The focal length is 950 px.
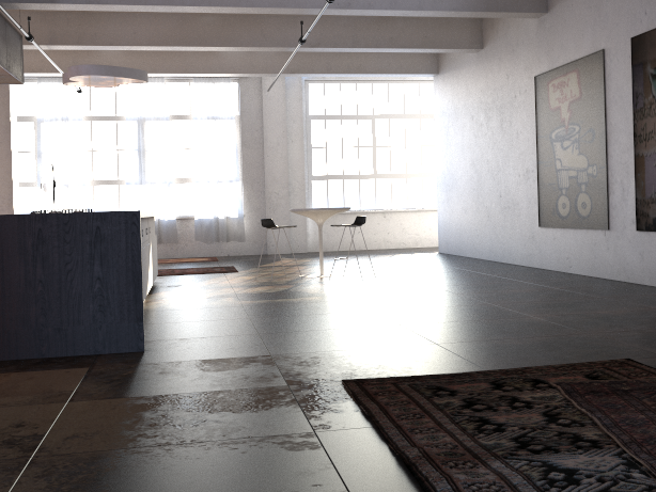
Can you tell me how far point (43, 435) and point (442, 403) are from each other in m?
1.73

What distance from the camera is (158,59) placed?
17.3 m

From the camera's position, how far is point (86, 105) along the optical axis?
65.5ft

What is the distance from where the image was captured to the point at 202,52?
17.4m

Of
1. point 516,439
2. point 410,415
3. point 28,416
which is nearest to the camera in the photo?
point 516,439

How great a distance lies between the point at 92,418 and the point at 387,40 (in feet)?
37.6

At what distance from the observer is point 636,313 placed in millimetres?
7515

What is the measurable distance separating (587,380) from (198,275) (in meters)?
10.1

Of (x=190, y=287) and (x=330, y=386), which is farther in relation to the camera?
(x=190, y=287)

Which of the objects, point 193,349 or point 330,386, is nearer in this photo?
point 330,386

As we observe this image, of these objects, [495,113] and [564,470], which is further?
[495,113]

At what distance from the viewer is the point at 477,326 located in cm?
716

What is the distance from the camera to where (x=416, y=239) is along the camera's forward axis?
69.2ft

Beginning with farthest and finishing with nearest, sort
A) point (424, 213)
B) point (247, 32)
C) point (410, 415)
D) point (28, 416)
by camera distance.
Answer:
point (424, 213) > point (247, 32) > point (28, 416) > point (410, 415)

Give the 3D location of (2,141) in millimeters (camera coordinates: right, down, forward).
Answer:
(-5578, -1816, 16918)

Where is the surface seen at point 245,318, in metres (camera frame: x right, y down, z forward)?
(-0.71, 0.63, 8.36)

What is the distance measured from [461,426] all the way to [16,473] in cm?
170

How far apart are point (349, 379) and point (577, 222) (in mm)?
7291

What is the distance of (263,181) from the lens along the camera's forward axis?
20408 millimetres

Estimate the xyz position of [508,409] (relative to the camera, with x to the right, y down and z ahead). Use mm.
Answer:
(796, 723, 4148)

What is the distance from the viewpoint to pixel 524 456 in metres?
3.34

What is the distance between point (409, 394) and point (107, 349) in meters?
2.74

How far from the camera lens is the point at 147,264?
404 inches
